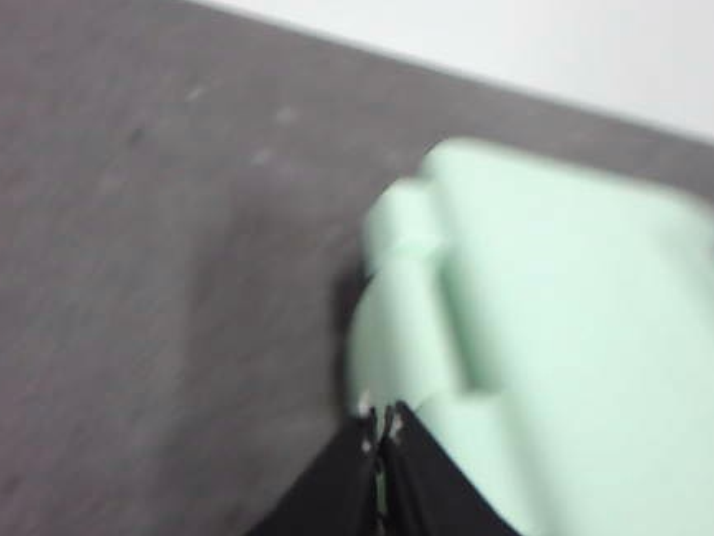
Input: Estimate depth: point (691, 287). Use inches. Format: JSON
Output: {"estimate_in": 11.9}
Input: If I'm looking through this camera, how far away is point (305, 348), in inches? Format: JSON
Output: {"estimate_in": 13.4}
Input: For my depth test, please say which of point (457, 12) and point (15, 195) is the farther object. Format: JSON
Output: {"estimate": "point (457, 12)"}
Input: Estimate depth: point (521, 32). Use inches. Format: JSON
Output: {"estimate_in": 28.2}
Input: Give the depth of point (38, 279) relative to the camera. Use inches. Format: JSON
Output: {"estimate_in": 12.7}
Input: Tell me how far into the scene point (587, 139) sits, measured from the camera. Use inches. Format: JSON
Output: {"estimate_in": 27.3}
